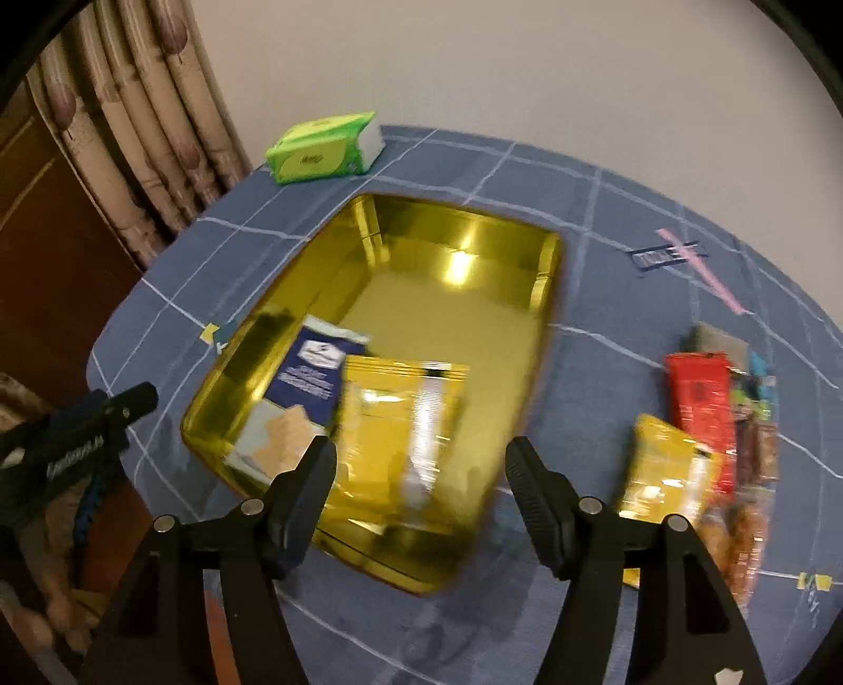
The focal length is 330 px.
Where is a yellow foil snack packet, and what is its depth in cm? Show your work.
Location: (399, 410)
Edges: (338, 432), (448, 448)
Apparent span = sqrt((448 - 338)^2 + (448 - 432)^2) = 111 px
Physical span ≈ 6.2 cm
Distance from the camera = focal length * physical span / apparent span = 330 * 6.2 / 111 = 18.4 cm
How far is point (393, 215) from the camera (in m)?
0.26
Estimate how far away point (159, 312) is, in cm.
27.9
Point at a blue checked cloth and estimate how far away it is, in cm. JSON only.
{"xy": [355, 628], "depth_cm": 13.3}
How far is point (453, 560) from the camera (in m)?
0.15
